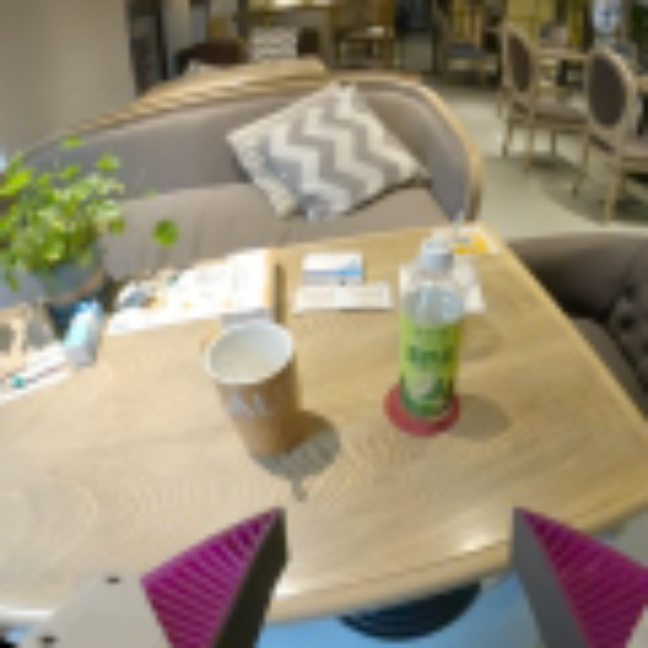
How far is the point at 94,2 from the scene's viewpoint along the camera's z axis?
2.230 m

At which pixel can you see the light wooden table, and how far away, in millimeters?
[121,467], 516 millimeters

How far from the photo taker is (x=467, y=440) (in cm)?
50.1

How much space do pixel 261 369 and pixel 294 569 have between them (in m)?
0.211

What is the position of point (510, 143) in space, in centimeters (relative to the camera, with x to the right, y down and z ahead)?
(145.3, -148.6, 340.4)

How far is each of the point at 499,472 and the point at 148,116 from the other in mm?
1635

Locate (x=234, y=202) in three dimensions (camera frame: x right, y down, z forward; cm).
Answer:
(-30.0, -39.4, 149.5)

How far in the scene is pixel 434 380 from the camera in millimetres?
487

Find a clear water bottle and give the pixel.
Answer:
(434, 321)

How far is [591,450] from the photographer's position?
46.4 centimetres

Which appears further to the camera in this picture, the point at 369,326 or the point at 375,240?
the point at 375,240

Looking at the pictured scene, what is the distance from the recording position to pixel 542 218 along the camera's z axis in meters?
2.395

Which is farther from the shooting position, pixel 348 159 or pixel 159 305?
pixel 348 159

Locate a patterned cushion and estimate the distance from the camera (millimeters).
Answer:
(326, 153), 1386 millimeters

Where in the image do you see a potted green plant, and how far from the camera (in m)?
(45, 234), 0.637 m

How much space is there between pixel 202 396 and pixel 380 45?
5.176m

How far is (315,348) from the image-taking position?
64.3 centimetres

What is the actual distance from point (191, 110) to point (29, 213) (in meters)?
1.059

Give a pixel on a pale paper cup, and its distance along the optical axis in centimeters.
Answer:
(261, 386), 43.2 centimeters

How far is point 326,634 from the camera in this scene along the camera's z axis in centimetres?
94.3

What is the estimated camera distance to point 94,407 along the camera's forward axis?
59.5 cm

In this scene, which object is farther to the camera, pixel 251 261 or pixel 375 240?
pixel 375 240
